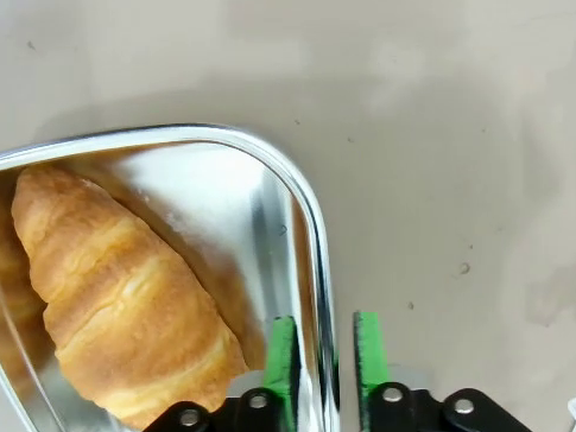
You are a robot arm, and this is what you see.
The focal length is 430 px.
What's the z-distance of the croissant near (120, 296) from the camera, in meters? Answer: 0.134
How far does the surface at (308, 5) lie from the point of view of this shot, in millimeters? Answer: 132
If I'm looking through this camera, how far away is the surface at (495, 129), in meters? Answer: 0.141
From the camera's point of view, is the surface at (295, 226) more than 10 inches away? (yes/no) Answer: No
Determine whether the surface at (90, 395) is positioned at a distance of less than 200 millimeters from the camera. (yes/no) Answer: Yes
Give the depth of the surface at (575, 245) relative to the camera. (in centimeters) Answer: 15.3
